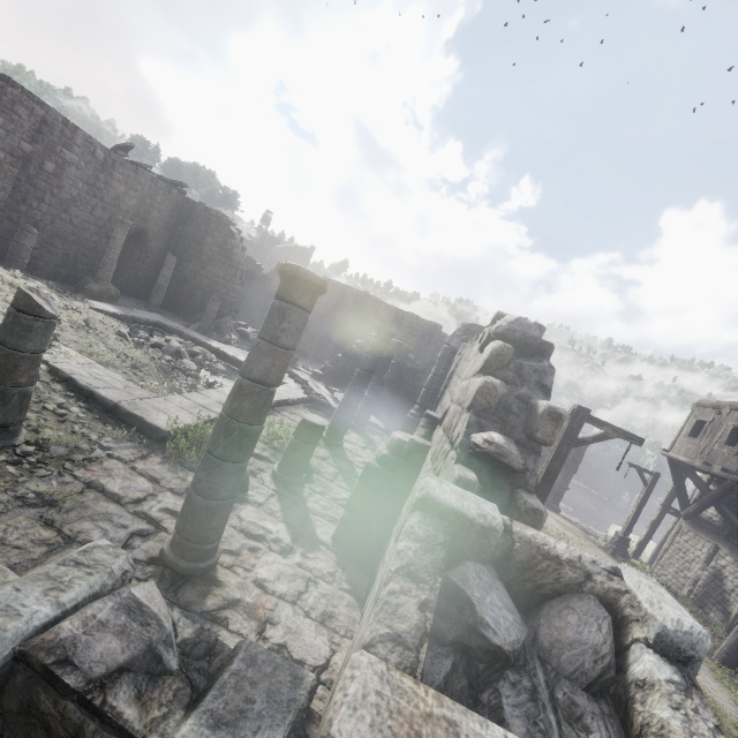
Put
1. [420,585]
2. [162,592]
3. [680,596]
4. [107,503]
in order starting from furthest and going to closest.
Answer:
[680,596]
[107,503]
[162,592]
[420,585]

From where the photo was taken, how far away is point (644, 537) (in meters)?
20.8

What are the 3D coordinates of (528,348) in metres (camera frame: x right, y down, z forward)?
(1.90, -0.24, 4.39)

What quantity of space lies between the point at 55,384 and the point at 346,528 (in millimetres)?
6377

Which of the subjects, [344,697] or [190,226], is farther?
[190,226]

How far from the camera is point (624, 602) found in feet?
6.07

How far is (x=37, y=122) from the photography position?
14523mm

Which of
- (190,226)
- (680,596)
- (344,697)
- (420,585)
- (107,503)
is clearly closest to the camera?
(344,697)

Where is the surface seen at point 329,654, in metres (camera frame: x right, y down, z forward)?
(-0.46, 3.30, 4.27)

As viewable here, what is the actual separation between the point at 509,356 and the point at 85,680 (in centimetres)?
398

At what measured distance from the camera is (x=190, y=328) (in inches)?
780

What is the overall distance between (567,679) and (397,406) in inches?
762

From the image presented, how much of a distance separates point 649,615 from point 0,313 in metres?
12.5

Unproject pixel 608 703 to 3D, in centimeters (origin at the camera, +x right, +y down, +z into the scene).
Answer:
(106, 148, 163)

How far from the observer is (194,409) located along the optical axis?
8.68m

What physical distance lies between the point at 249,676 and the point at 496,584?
1.33 meters

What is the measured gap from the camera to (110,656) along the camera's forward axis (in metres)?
1.64

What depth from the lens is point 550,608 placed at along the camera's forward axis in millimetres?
1883

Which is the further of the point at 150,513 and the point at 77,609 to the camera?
the point at 150,513

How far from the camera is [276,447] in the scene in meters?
9.43

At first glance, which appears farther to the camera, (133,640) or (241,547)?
(241,547)

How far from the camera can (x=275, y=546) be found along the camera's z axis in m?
5.86

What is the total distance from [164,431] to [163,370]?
5255 millimetres
